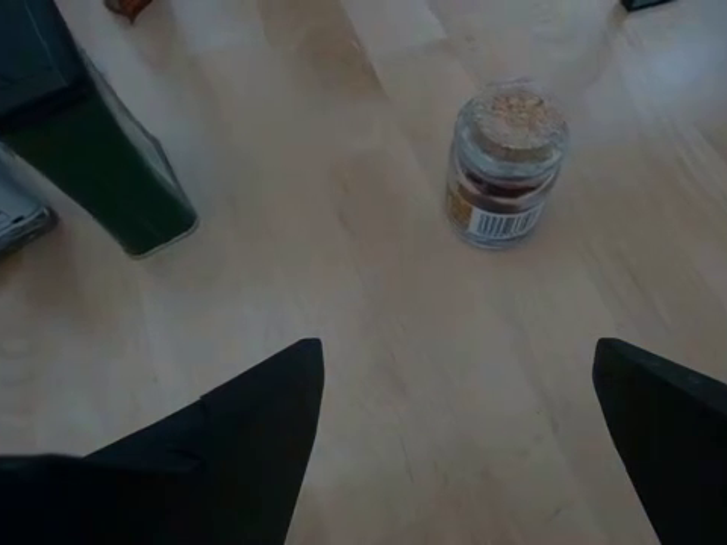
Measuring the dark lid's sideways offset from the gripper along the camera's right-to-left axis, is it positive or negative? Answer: positive
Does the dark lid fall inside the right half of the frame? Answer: no
